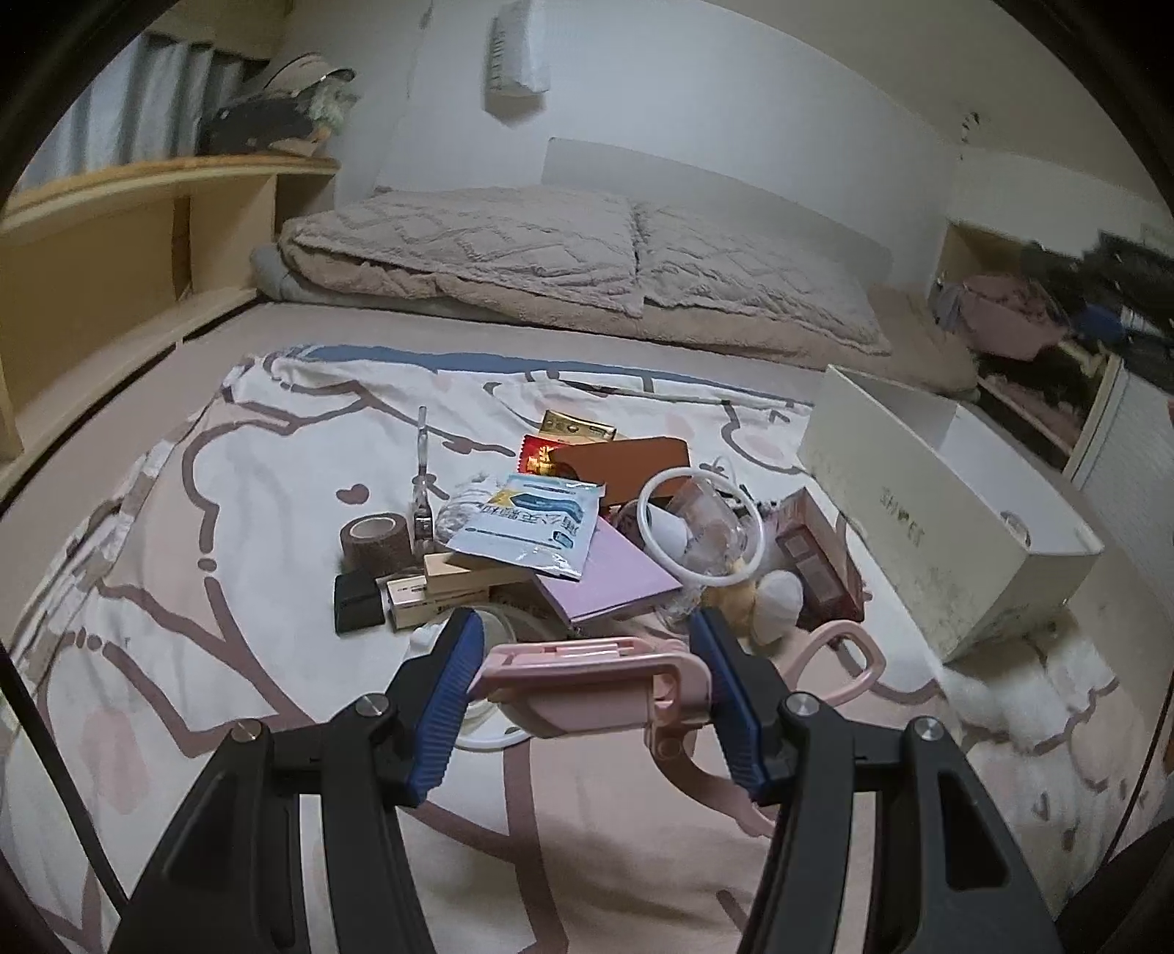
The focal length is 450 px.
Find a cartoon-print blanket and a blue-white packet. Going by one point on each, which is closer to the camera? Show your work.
Cartoon-print blanket: at (637, 859), depth: about 14.0 cm
Blue-white packet: at (540, 521), depth: about 23.2 cm
Depths: 14.0 < 23.2
Closer to the camera: cartoon-print blanket
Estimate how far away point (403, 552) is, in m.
0.24
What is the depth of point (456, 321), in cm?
72.0
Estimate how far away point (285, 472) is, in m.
0.28
